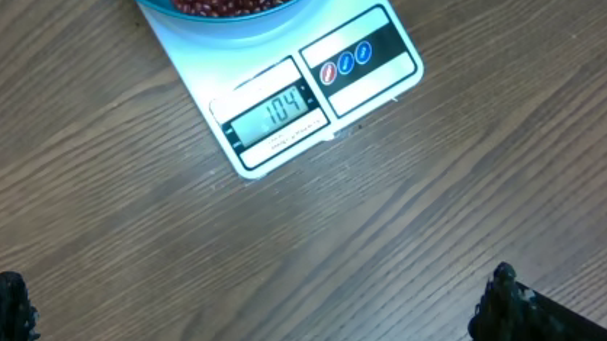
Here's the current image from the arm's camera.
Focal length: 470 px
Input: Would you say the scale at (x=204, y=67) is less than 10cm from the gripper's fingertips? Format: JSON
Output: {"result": false}
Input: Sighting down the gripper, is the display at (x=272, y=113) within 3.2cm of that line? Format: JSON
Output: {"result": false}
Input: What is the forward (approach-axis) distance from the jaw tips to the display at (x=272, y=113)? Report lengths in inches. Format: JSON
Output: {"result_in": 9.2}
